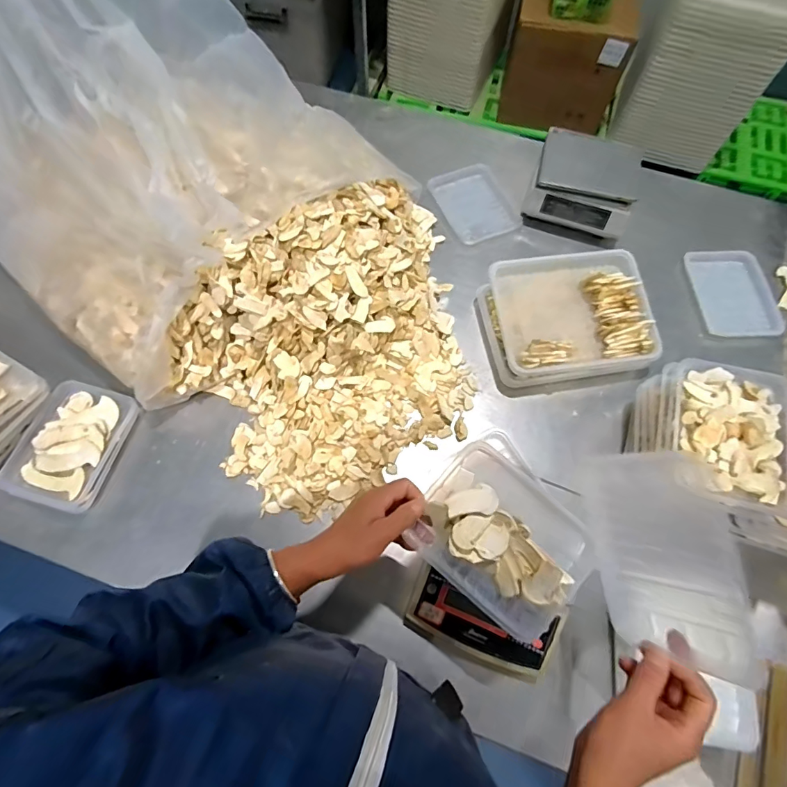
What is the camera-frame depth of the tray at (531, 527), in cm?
47.4
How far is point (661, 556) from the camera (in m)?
0.394
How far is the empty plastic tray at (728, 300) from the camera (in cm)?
83.4
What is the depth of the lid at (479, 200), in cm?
91.7
